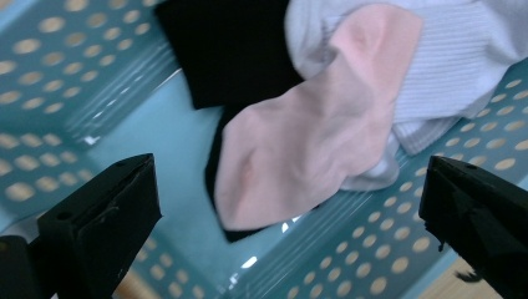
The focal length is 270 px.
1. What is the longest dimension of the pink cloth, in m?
0.162 m
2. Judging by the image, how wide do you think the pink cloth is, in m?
0.073 m
